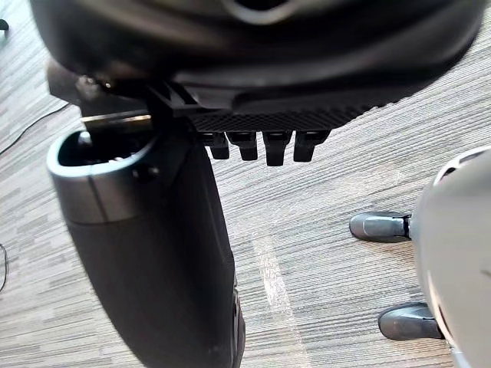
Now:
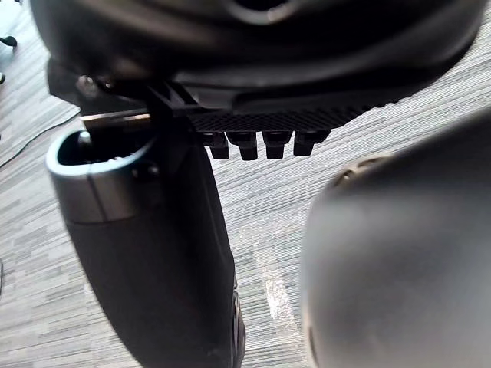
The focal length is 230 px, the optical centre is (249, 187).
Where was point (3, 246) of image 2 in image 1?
[5, 234]
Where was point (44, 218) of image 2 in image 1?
[45, 206]
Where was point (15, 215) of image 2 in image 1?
[16, 204]
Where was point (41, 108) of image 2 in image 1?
[36, 94]
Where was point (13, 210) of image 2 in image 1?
[13, 198]
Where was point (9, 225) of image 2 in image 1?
[10, 214]
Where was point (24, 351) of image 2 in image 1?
[31, 335]
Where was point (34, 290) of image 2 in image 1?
[38, 276]
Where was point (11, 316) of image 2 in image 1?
[16, 301]
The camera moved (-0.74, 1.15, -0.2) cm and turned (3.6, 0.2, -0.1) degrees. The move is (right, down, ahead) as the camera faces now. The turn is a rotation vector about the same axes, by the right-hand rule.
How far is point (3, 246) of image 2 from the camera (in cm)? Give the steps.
In image 1: (5, 234)
Lens distortion: too large to triangulate
Estimated depth ≈ 93.6 cm
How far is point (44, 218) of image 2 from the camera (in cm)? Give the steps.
In image 1: (45, 206)
Lens distortion: small
Without the rotation = (45, 206) rotated by (-3.6, -0.2, 0.1) degrees = (42, 220)
Shift in x = 42 - 44 = -2 px, too small to triangulate
Estimated depth ≈ 88.0 cm
